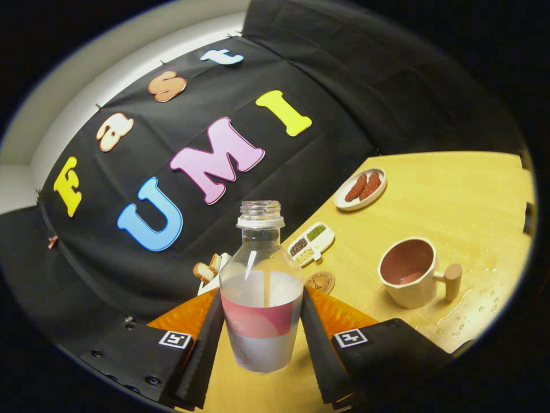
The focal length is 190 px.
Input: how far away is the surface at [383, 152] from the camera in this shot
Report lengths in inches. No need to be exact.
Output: 37
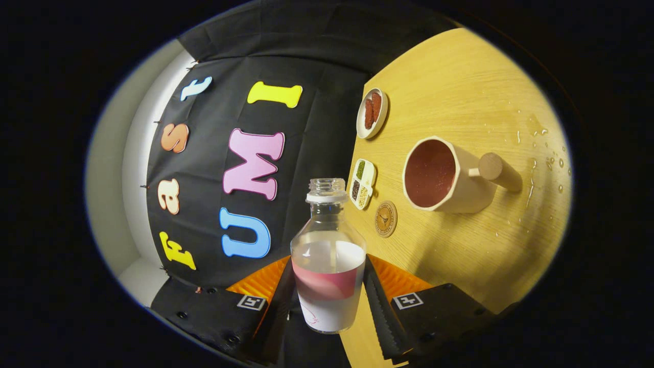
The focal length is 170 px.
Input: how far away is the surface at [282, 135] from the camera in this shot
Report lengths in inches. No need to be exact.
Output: 28
